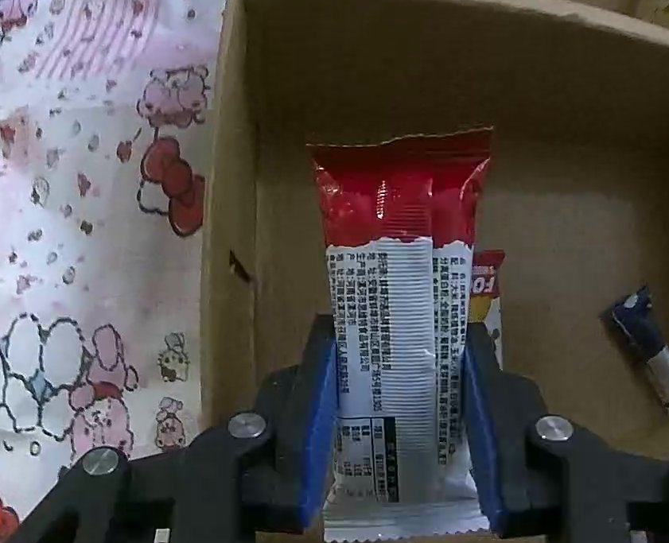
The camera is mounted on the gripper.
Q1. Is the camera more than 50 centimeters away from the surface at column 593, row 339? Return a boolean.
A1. False

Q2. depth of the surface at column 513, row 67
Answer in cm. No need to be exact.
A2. 18 centimeters.

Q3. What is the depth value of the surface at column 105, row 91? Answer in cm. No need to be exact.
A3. 28 centimeters.

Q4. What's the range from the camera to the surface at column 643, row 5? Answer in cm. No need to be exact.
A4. 28 centimeters.

